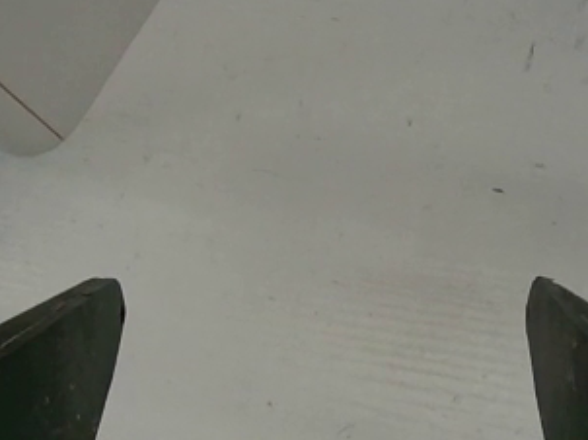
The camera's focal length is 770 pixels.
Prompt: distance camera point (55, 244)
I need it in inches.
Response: It's roughly 14.4 in from the lens.

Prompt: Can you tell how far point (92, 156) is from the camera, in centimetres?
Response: Somewhere near 37.7 cm.

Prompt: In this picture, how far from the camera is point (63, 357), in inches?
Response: Estimated at 4.9 in.

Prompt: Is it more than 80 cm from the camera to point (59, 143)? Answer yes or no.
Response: No.

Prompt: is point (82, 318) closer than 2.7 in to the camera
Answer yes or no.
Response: No.

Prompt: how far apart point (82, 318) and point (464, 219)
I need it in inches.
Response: About 8.9 in, straight-line.

